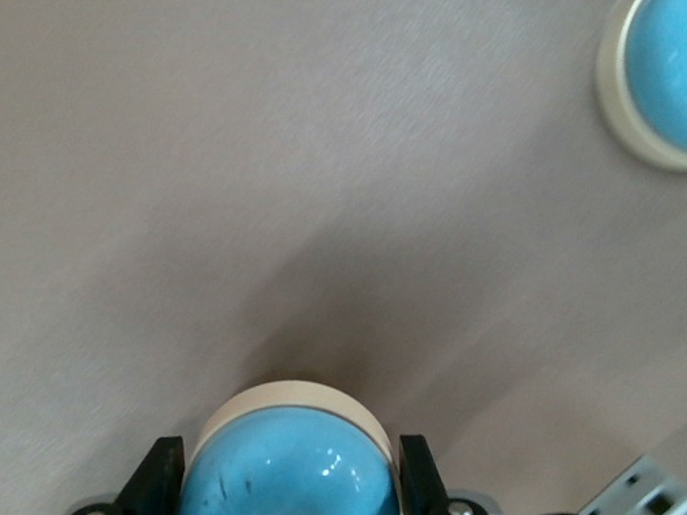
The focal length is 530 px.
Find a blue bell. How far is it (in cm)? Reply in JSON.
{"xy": [289, 493], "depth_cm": 12.3}
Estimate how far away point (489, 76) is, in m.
0.17
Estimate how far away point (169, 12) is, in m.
0.17
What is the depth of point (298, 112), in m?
0.17
